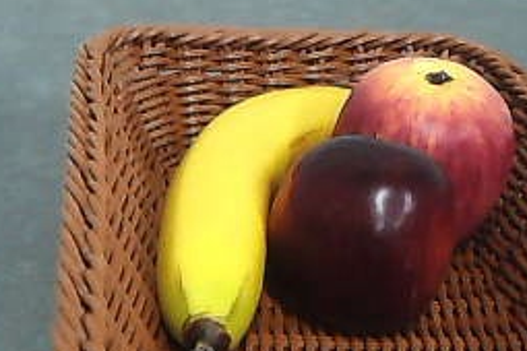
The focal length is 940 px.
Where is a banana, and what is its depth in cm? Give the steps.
Location: (232, 170)
Edge pixels: (172, 184), (265, 223)
Size in pixels = √((265 − 172)² + (223 − 184)²) = 101 px
Actual size ≈ 3.8 cm
Depth = focal length × actual size / size in pixels = 940 × 3.8 / 101 = 35.4 cm
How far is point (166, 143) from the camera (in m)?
0.432
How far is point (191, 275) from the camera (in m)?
0.296
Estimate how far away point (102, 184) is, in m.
0.305
